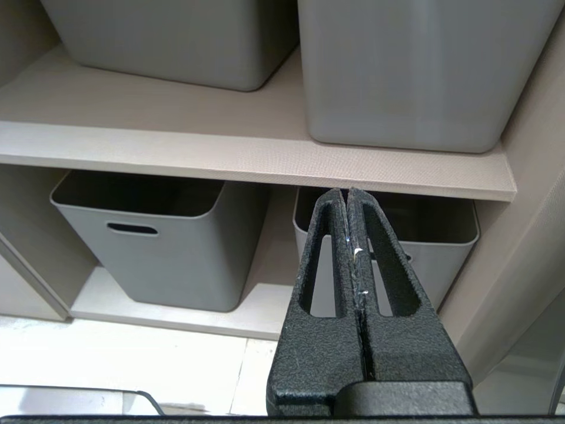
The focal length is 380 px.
[request] Please give distance of the spot at (424, 29) from the spot at (308, 39). Measure in cm. Number only.
[reply] 11.3
[request] In this image, which is closer: the spot at (494, 174) or the spot at (133, 373)?
[reply] spot at (494, 174)
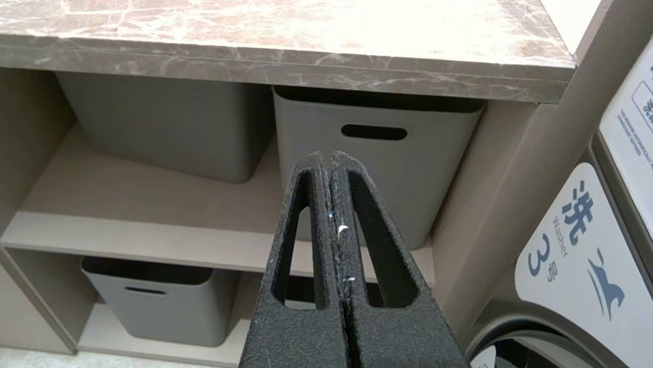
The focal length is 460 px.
[request] Please give distance of the spot at (61, 174) from the spot at (566, 151). Measure in cm. Number only.
[reply] 83.2
[request] In this image, which is closer: the spot at (61, 174) or the spot at (85, 70)?
[reply] spot at (85, 70)
